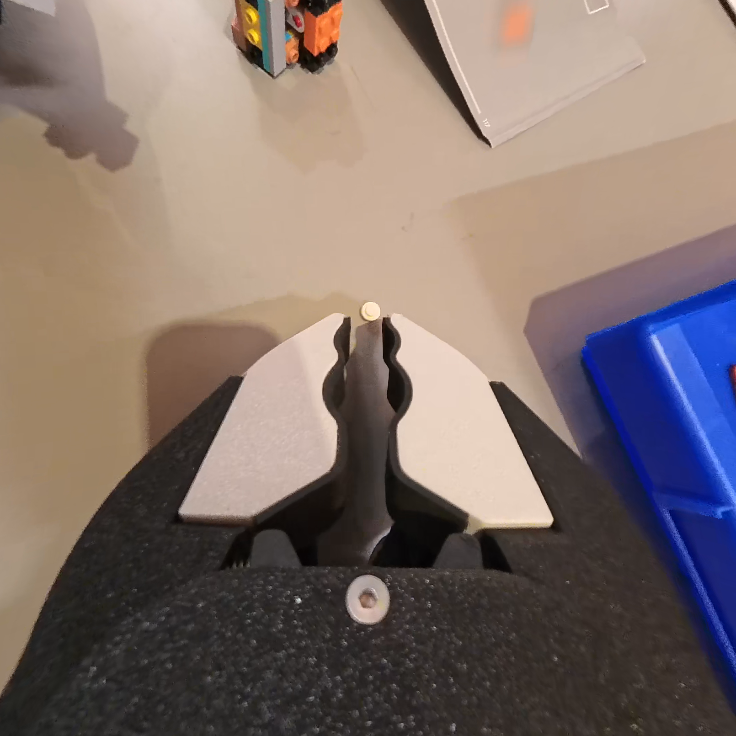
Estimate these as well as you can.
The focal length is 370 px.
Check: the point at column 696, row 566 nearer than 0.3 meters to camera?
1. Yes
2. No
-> 1.
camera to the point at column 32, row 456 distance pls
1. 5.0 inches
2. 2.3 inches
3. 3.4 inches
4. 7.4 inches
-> 1.
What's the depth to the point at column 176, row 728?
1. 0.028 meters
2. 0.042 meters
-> 2.
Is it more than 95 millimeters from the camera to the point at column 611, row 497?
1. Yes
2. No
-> 2.
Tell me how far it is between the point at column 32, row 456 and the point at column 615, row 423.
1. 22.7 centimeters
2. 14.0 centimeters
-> 1.
